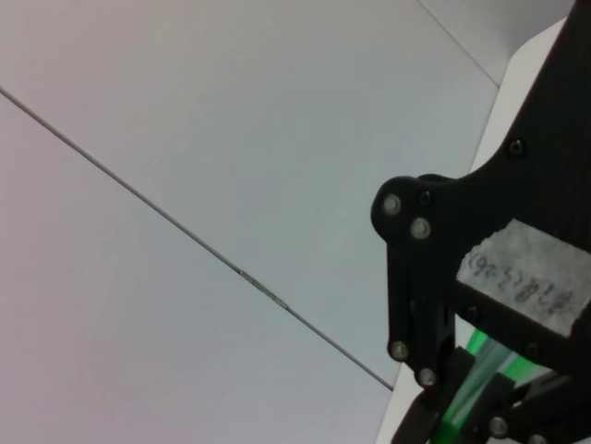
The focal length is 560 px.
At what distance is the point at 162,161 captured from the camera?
0.406 meters

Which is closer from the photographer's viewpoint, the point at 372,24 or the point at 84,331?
the point at 84,331

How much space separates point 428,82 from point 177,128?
27.5 centimetres

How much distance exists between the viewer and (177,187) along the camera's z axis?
0.408 meters

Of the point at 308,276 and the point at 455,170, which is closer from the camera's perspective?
the point at 308,276

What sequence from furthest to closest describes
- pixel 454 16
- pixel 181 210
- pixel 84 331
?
pixel 454 16, pixel 181 210, pixel 84 331

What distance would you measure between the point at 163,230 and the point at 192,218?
2.3cm

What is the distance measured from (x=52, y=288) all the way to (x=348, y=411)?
23.5 cm

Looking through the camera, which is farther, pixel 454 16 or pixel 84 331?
pixel 454 16

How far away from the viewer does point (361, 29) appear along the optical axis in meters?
0.532

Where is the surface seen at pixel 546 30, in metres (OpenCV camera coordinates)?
(0.289, -0.219, 0.640)

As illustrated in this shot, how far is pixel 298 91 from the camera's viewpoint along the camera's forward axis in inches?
18.88

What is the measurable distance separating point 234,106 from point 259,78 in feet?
0.124

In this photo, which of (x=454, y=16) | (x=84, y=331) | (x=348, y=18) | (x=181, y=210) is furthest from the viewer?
(x=454, y=16)

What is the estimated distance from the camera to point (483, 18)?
62.6 centimetres

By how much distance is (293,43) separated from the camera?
48.7 cm

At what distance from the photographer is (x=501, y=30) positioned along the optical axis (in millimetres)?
639

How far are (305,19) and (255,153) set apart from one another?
14.1 centimetres

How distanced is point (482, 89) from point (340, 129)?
0.211m

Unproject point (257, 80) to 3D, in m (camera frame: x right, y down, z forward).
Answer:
(-0.026, -0.117, 0.460)

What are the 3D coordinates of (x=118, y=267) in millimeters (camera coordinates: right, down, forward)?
(-113, 29, 375)

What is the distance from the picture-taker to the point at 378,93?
52.6cm

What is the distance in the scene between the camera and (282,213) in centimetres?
44.6
